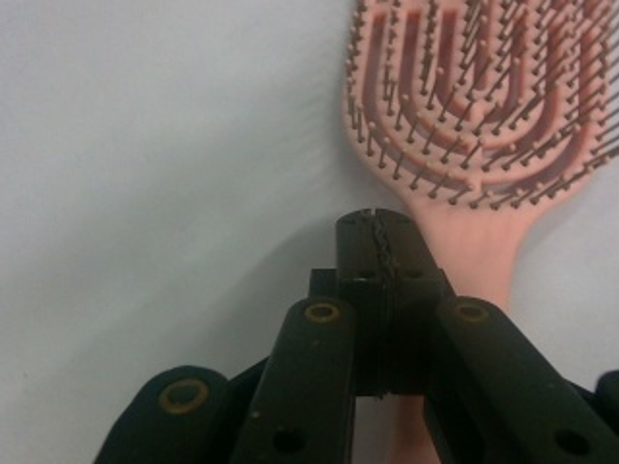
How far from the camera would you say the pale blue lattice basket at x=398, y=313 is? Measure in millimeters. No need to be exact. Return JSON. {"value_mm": null}
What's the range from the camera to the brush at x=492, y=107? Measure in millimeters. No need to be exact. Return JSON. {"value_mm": 93}
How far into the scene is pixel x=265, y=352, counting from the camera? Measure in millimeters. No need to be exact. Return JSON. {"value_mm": 117}
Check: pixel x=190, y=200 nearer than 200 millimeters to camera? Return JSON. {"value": true}
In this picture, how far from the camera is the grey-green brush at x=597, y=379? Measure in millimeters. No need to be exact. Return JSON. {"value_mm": null}
